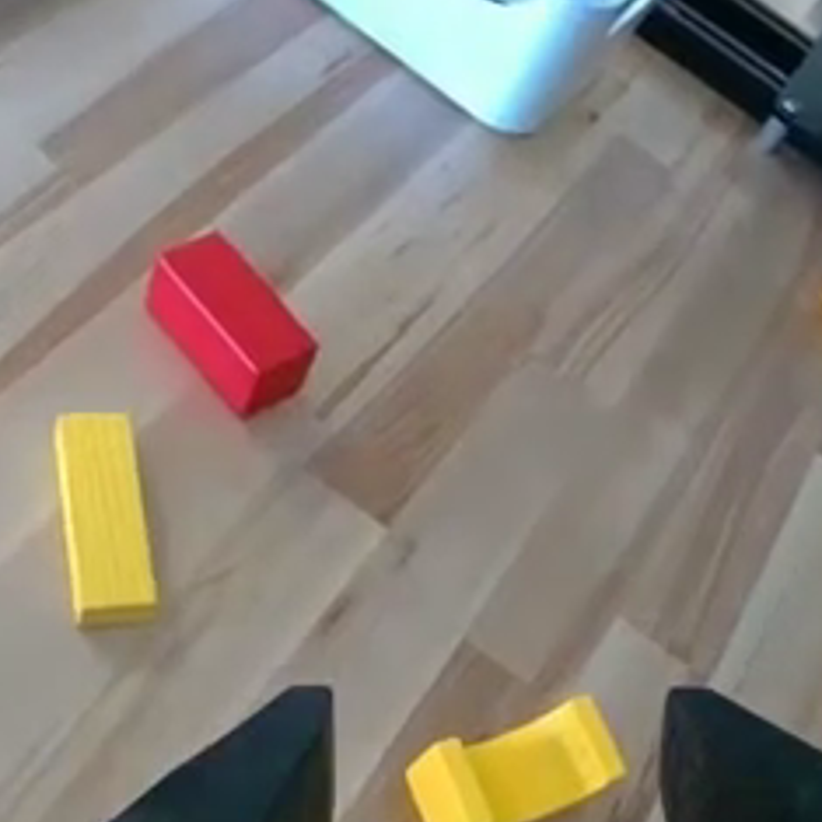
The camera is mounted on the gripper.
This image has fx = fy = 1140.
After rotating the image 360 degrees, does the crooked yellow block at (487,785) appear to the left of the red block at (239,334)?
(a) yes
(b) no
b
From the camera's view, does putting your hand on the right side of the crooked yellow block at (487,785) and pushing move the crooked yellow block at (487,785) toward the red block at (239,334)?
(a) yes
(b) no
a
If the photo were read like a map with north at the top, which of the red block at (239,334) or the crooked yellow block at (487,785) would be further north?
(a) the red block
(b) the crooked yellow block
a
